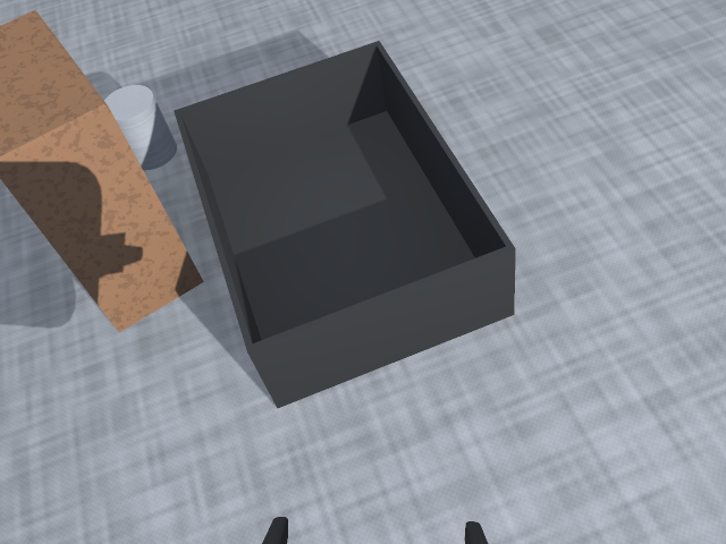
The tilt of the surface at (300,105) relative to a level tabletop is 90°.
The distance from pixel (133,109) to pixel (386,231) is 114 millimetres.
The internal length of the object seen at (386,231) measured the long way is 112 millimetres.
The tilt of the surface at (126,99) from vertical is 90°.
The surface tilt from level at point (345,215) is 0°.
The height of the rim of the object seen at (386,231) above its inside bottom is 33 millimetres.
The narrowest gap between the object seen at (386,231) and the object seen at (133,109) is 20 millimetres.
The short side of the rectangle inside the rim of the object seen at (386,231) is 79 millimetres.
